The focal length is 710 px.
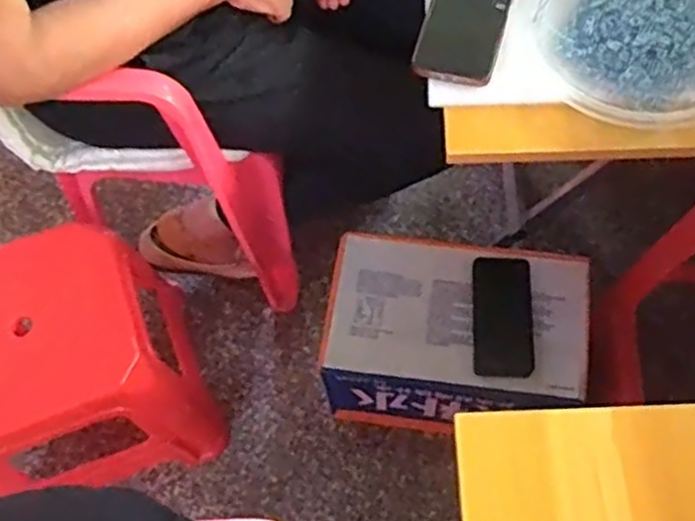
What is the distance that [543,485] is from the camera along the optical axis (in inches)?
18.41

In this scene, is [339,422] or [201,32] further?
[339,422]

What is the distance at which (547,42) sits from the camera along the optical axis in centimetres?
68.7

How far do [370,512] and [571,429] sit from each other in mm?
575

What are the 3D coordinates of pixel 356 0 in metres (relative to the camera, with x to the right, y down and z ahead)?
(0.012, -0.306, 0.860)

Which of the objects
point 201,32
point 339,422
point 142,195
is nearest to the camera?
point 201,32

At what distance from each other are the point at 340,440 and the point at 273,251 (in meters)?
0.29

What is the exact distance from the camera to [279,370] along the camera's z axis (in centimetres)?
109.4

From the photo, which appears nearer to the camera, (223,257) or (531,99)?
(531,99)

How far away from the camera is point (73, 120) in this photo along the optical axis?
2.676ft

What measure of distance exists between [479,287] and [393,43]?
0.32 m

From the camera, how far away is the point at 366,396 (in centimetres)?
96.4

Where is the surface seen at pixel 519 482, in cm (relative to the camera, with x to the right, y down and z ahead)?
(11.8, 15.2, 47.1)

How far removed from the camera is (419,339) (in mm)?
896

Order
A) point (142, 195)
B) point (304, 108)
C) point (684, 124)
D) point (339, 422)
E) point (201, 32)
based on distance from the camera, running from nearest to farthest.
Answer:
point (684, 124)
point (201, 32)
point (304, 108)
point (339, 422)
point (142, 195)

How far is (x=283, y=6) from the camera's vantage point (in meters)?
0.80

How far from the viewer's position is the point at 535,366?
2.811ft

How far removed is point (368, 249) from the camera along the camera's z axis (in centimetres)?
95.7

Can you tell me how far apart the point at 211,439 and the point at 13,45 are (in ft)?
1.98

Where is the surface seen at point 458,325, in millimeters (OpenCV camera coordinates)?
(142, 83, 896)

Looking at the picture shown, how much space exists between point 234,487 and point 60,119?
21.62 inches

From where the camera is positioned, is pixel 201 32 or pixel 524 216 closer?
pixel 201 32

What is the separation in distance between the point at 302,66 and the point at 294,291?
0.39 meters
